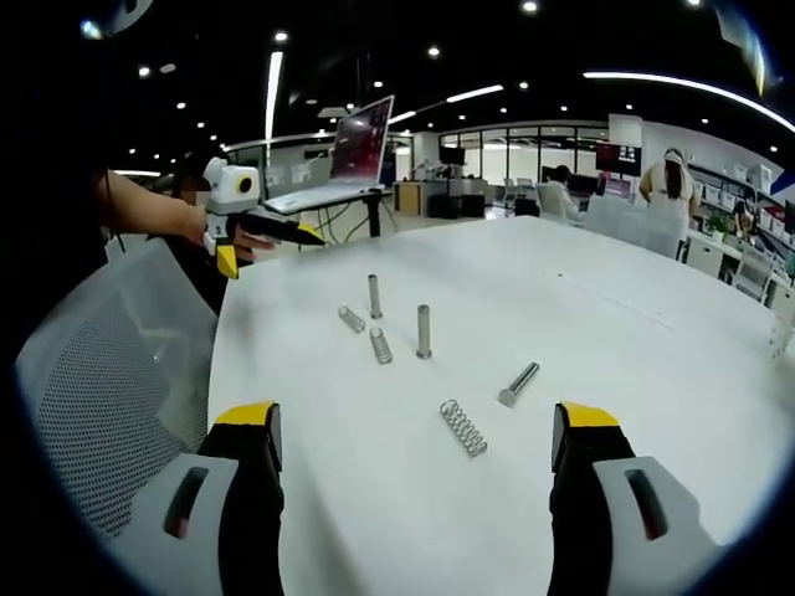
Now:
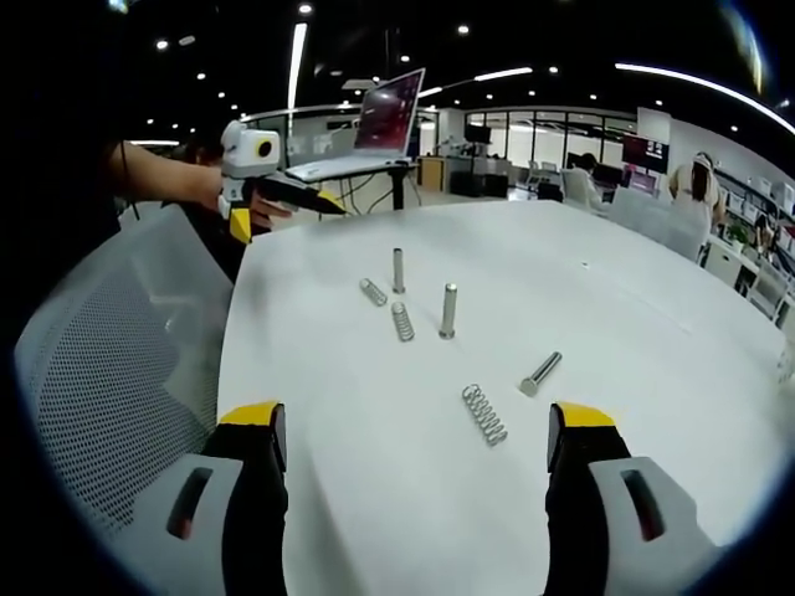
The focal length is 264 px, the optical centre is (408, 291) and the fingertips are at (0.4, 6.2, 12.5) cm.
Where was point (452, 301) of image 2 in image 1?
[426, 321]
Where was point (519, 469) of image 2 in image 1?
[503, 478]
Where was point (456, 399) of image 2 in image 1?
[434, 415]
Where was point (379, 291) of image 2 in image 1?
[357, 317]
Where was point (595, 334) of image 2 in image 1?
[572, 342]
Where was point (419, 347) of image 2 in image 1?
[397, 368]
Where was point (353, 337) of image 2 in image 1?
[334, 362]
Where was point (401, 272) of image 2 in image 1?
[377, 298]
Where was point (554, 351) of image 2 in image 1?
[531, 362]
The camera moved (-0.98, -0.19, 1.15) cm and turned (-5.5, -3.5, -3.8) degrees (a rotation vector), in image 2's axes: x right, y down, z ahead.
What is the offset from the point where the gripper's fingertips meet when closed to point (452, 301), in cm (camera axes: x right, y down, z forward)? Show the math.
In image 1: (426, 321)
Lens distortion: too large to triangulate
Estimated depth ≈ 24.5 cm
Right of the camera = (x - centre x) × depth / focal length = (452 - 408) × 24.5 / 264 = 4.1 cm
Down from the camera = (y - centre y) × depth / focal length = (301 - 291) × 24.5 / 264 = 0.9 cm
From the fingertips = (right, down, depth) - fingertips = (4.1, 0.9, 24.5) - (0.4, 6.2, 12.5) = (3.7, -5.3, 12.0) cm
If I closed now, would that point be between the fingertips? no
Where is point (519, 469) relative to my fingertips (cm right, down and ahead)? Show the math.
In image 1: (503, 478)
Lens distortion: noticeable, but triangulation still works here
With the camera's turn undone = (503, 478) rotated by (5.5, 3.5, 3.8) degrees = (504, 452)
Parallax in y = 452 - 469 = -17 px
Pixels from centre = 452 - 291 = 161 px
Depth = (focal length × move down - pixels from centre × move ahead) / parallax = (264 × (-0.19) - 161 × 1.15) / (-17) = (-50.16 - 185.15) / (-17) = -235.31 / (-17) = 13.8 cm
Right of the camera ≈ 7.6 cm
Down from the camera ≈ 12.3 cm
From the fingertips = (right, down, depth) - fingertips = (7.6, 12.3, 13.8) - (0.4, 6.2, 12.5) = (7.2, 6.1, 1.3) cm
If I closed now, would that point be between the fingertips? no
